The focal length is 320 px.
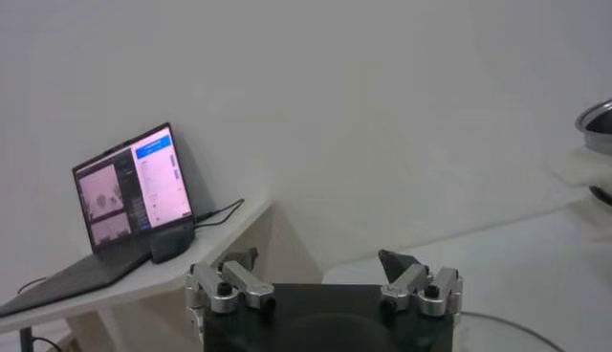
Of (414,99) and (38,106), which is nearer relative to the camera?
(414,99)

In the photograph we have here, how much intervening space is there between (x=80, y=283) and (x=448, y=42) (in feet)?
2.605

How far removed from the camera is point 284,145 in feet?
2.314

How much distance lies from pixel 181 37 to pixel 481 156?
27.06 inches

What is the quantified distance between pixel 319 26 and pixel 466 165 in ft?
1.307

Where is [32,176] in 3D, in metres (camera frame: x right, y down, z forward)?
(-0.809, -0.003, 0.916)

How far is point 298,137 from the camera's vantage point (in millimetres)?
691

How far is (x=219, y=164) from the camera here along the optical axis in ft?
2.490

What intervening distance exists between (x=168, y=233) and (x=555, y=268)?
0.615 meters

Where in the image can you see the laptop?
(129,195)

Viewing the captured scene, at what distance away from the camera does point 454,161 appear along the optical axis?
62.0 cm

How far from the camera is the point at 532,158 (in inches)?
22.92

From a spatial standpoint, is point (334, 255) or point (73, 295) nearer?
point (73, 295)

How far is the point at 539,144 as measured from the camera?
573 mm

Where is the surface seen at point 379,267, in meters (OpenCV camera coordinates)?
(0.148, 0.186, 0.652)

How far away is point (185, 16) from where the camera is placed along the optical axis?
2.264 ft

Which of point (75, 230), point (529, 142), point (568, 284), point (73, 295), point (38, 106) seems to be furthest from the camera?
point (75, 230)

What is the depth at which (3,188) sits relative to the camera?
95.7 cm
